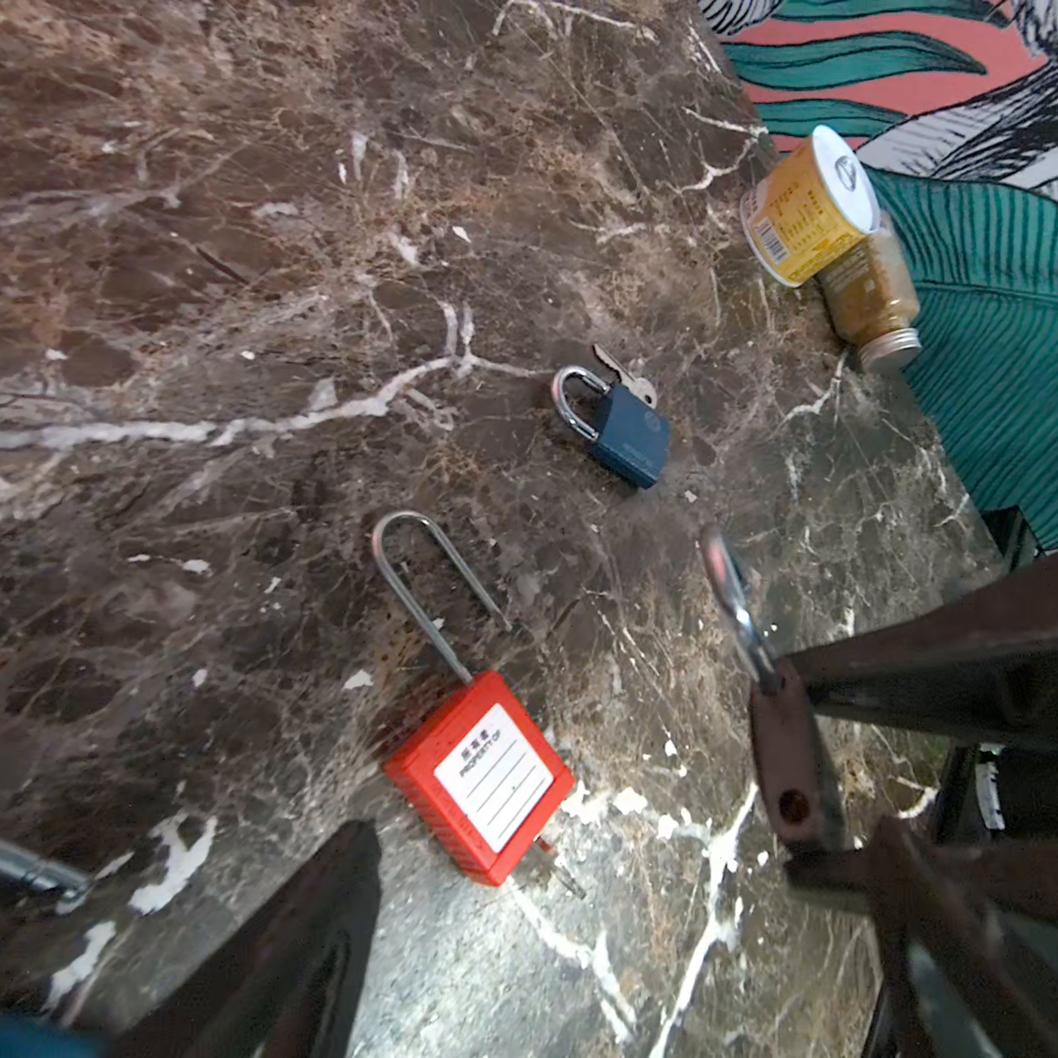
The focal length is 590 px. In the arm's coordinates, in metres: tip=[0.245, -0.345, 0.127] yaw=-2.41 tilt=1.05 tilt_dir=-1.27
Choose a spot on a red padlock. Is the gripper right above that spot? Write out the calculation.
Red padlock: at (478, 773)
Where the gripper would land: (381, 836)
Error right in the image ≈ 0.019 m
Error up in the image ≈ 0.015 m
Image right, in the arm's axes = (cos(yaw), sin(yaw)) = (cos(-2.41), sin(-2.41)) = (-0.744, -0.668)
Image up, in the arm's axes = (-sin(yaw), cos(yaw)) = (0.668, -0.744)
Move = error right · image right + error up · image up = 0.019 · (-0.744, -0.668) + 0.015 · (0.668, -0.744) = (-0.004, -0.024) m
New position = tip + move = (0.245, -0.345) + (-0.004, -0.024) = (0.241, -0.369) m
Distance to move = √((-0.004)² + (-0.024)²) = 0.024 m
Lined up (within 0.02 m)? 0.024 ≥ 0.02, so no
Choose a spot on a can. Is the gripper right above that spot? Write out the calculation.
Can: at (807, 211)
Where the gripper would land: (381, 836)
Error right in the image ≈ 0.203 m
Error up in the image ≈ 0.337 m
Image right, in the arm's axes = (cos(yaw), sin(yaw)) = (cos(-2.41), sin(-2.41)) = (-0.744, -0.668)
Image up, in the arm's axes = (-sin(yaw), cos(yaw)) = (0.668, -0.744)
Move = error right · image right + error up · image up = 0.203 · (-0.744, -0.668) + 0.337 · (0.668, -0.744) = (0.074, -0.386) m
New position = tip + move = (0.245, -0.345) + (0.074, -0.386) = (0.319, -0.731) m
Distance to move = √(0.074² + (-0.386)²) = 0.393 m
Lined up (within 0.02 m)? 0.393 ≥ 0.02, so no
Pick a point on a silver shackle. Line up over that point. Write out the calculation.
Silver shackle: at (378, 548)
Where the gripper would land: (381, 836)
Error right in the image ≈ -0.018 m
Error up in the image ≈ 0.078 m
Image right, in the arm's axes = (cos(yaw), sin(yaw)) = (cos(-2.41), sin(-2.41)) = (-0.744, -0.668)
Image up, in the arm's axes = (-sin(yaw), cos(yaw)) = (0.668, -0.744)
Move = error right · image right + error up · image up = -0.018 · (-0.744, -0.668) + 0.078 · (0.668, -0.744) = (0.065, -0.046) m
New position = tip + move = (0.245, -0.345) + (0.065, -0.046) = (0.310, -0.391) m
Distance to move = √(0.065² + (-0.046)²) = 0.080 m
Lined up before moving (within 0.02 m)? 0.080 ≥ 0.02, so no
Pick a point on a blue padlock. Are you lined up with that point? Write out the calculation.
Blue padlock: at (625, 435)
Where the gripper would land: (381, 836)
Error right in the image ≈ 0.078 m
Error up in the image ≈ 0.149 m
Image right, in the arm's axes = (cos(yaw), sin(yaw)) = (cos(-2.41), sin(-2.41)) = (-0.744, -0.668)
Image up, in the arm's axes = (-sin(yaw), cos(yaw)) = (0.668, -0.744)
Move = error right · image right + error up · image up = 0.078 · (-0.744, -0.668) + 0.149 · (0.668, -0.744) = (0.041, -0.163) m
New position = tip + move = (0.245, -0.345) + (0.041, -0.163) = (0.286, -0.508) m
Distance to move = √(0.041² + (-0.163)²) = 0.168 m
Lined up (within 0.02 m)? 0.168 ≥ 0.02, so no
